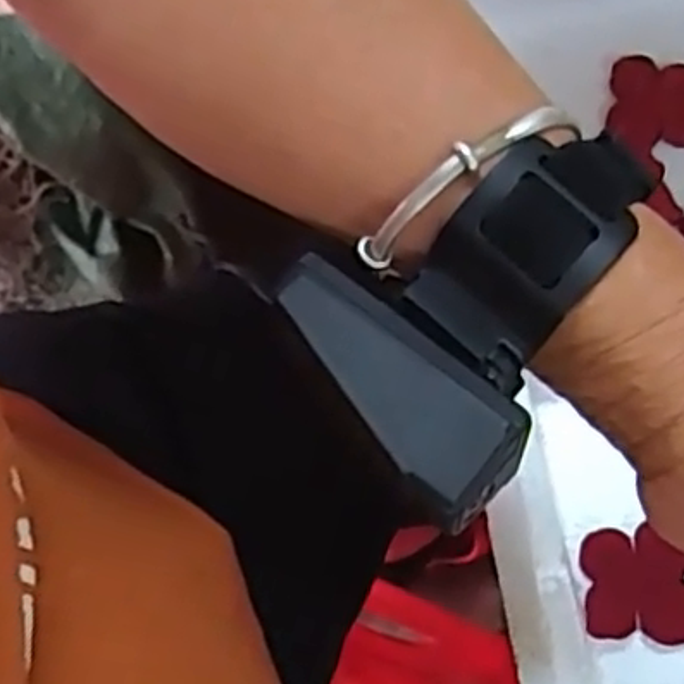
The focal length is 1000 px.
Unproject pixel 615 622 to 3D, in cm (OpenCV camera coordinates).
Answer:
(11.2, 11.4, 39.9)

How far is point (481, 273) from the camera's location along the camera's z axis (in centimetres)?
23.3

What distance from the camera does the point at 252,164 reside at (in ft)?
0.832

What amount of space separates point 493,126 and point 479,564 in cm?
71.2

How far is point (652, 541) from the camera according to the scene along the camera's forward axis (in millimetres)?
410

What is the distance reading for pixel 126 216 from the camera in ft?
2.559

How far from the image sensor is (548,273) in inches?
8.68

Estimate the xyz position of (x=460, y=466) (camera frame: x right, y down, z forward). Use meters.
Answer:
(0.028, 0.028, 0.226)

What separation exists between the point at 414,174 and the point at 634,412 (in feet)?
0.247

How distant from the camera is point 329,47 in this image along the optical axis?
22.8 centimetres

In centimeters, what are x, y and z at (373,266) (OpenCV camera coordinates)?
(0.9, -1.8, 24.4)

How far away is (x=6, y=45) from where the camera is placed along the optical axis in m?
0.711

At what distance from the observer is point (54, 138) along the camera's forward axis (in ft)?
2.376

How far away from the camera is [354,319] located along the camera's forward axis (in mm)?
242
